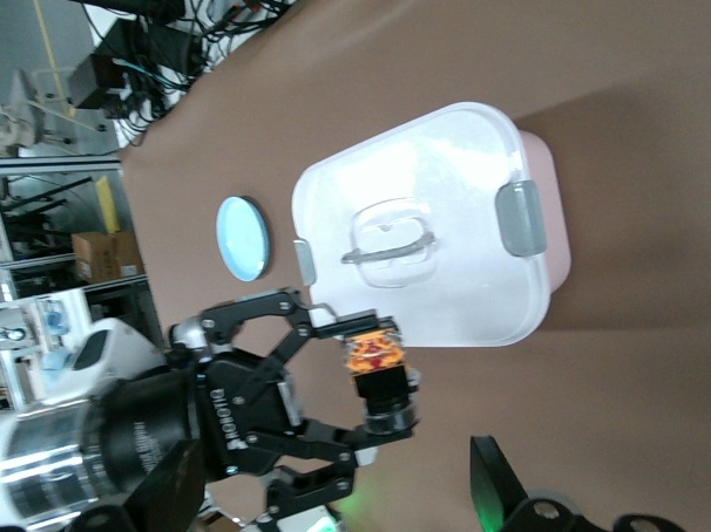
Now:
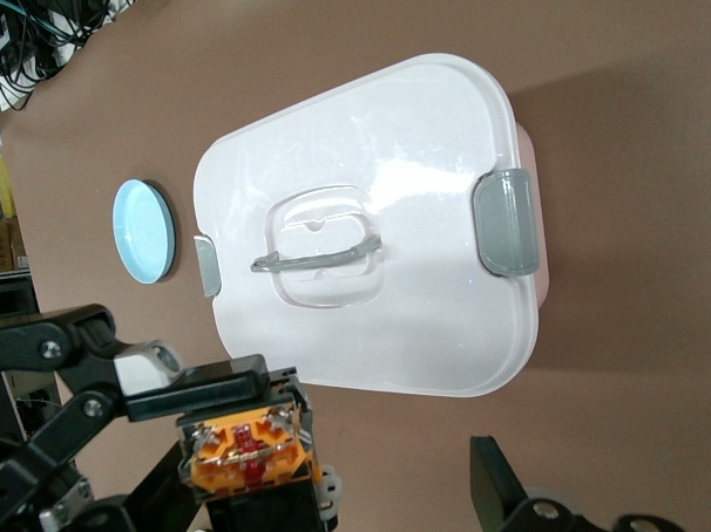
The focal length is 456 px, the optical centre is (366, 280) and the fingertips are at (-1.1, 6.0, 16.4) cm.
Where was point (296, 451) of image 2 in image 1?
[396, 353]
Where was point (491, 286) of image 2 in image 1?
[512, 264]
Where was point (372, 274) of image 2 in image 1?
[429, 261]
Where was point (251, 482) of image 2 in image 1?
[375, 366]
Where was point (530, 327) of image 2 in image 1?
[543, 290]
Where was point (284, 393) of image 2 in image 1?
[388, 324]
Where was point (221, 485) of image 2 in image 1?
[361, 368]
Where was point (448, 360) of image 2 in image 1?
[485, 319]
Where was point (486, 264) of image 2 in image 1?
[508, 248]
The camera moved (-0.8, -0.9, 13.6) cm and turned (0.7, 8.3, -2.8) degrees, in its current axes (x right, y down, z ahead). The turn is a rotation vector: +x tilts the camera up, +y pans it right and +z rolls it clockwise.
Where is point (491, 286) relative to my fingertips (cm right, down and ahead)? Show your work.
Same point in image 1: (512, 264)
Lens distortion: small
Without the rotation = (512, 264) rotated by (-0.7, -8.3, 2.8) degrees = (442, 275)
Shift in x = 442 − 491 = -49 px
Pixels from centre = 442 − 366 = 76 px
Depth = (focal length × move right − pixels from centre × move ahead) / shift = (456 × (-0.8) − 76 × 13.6) / (-49) = (-364.8 − 1033.6) / (-49) = -1398.4 / (-49) = 28.5 cm
Right of the camera = (x − centre x) × depth / focal length = (491 − 366) × 28.5 / 456 = 7.8 cm
Down from the camera = (y − centre y) × depth / focal length = (286 − 280) × 28.5 / 456 = 0.4 cm
From the fingertips = (right, down, depth) − fingertips = (7.8, 0.4, 28.5) − (-1.1, 6.0, 16.4) = (8.9, -5.6, 12.1) cm
Between the fingers? no
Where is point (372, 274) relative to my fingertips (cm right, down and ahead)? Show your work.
Same point in image 1: (429, 261)
Lens distortion: small
Without the rotation = (429, 261) rotated by (-0.7, -8.3, 2.8) degrees = (363, 268)
Shift in x = 363 − 372 = -9 px, too small to triangulate
Depth ≈ 34.8 cm
Right of the camera = (x − centre x) × depth / focal length = (372 − 366) × 34.8 / 456 = 0.5 cm
Down from the camera = (y − centre y) × depth / focal length = (274 − 280) × 34.8 / 456 = -0.5 cm
From the fingertips = (right, down, depth) − fingertips = (0.5, -0.5, 34.8) − (-1.1, 6.0, 16.4) = (1.6, -6.5, 18.4) cm
Between the fingers? no
